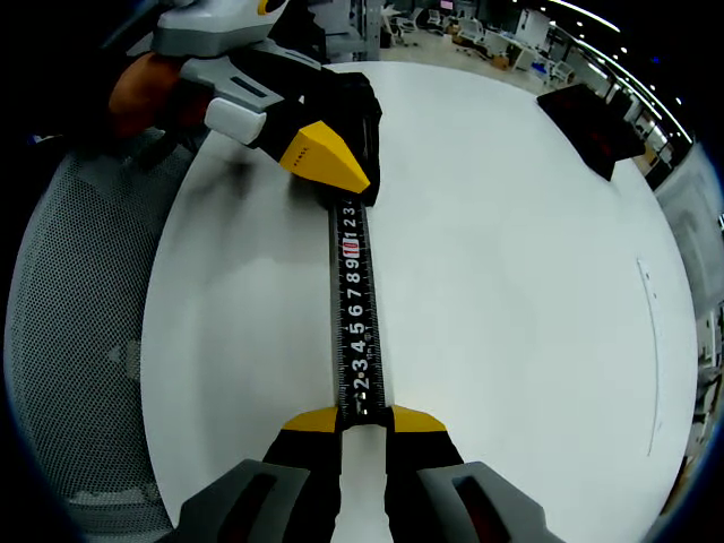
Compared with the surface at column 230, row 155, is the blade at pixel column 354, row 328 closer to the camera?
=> Yes.
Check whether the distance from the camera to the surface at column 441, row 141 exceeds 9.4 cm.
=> Yes.
